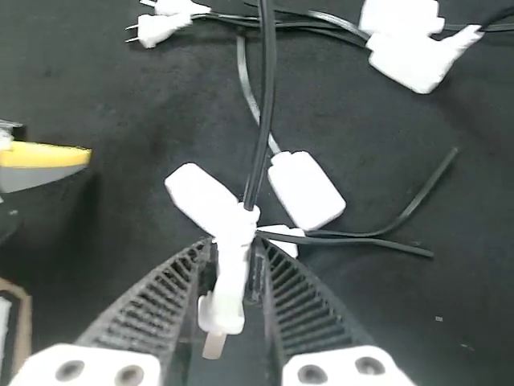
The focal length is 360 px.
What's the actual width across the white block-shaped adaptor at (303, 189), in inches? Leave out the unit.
1.4
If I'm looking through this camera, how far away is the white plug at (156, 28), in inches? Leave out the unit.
11.1
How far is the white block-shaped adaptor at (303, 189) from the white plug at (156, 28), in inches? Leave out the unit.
6.7
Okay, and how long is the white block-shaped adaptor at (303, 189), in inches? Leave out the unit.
2.3
